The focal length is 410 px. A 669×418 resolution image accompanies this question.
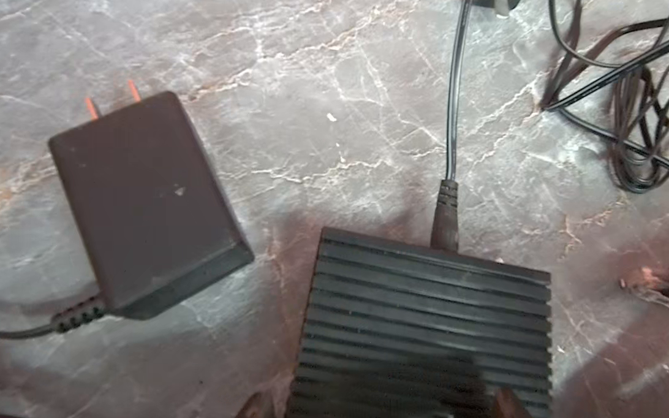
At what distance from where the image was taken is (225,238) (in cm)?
11.3

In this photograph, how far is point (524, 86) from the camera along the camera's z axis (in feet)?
0.553

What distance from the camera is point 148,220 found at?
0.114 m

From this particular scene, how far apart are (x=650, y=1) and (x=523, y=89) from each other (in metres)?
0.102

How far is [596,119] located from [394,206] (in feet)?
0.332

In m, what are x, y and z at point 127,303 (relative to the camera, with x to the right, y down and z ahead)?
(-0.049, 0.021, 0.109)

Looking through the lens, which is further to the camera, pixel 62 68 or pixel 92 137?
pixel 62 68

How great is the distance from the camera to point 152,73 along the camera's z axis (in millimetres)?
157

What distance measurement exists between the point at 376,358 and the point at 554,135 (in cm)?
11.9

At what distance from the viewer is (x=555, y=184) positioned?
0.155 m

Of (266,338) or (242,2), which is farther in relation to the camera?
(242,2)

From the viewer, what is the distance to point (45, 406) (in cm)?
12.4

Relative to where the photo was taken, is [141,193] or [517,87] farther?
[517,87]

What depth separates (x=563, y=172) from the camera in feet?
0.517

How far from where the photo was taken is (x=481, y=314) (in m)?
0.105

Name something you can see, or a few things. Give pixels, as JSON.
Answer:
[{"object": "coiled cord", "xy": [638, 125]}]

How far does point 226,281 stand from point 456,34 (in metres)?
0.131

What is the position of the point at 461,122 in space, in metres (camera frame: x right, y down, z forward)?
(0.052, -0.033, 0.161)
